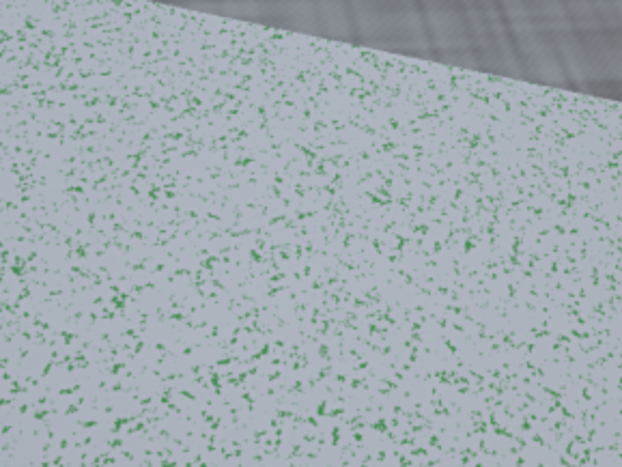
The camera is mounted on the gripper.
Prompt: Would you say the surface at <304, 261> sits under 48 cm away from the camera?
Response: yes

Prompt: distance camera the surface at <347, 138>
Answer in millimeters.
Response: Its depth is about 246 mm.

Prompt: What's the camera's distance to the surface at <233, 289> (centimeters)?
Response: Somewhere near 21.8 cm.

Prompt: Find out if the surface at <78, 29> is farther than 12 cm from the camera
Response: yes

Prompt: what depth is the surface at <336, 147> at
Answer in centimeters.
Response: 24.4 cm, roughly.

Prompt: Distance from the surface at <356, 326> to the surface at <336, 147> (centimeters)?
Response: Around 5.0 cm, point to point.

